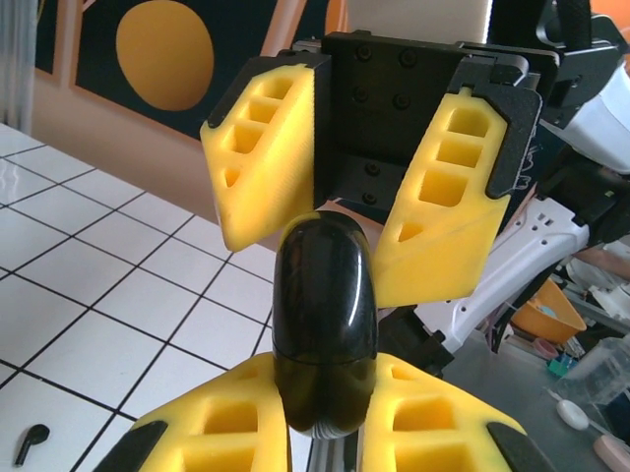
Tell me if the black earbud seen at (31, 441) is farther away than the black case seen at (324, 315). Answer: yes
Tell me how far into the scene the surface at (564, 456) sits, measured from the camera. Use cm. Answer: About 58.2 cm.
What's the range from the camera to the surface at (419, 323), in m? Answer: Somewhere near 0.433 m.
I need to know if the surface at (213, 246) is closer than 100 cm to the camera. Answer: yes
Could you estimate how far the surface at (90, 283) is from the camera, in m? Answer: Somewhere near 0.488 m.
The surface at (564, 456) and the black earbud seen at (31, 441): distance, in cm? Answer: It comes to 68.7 cm.
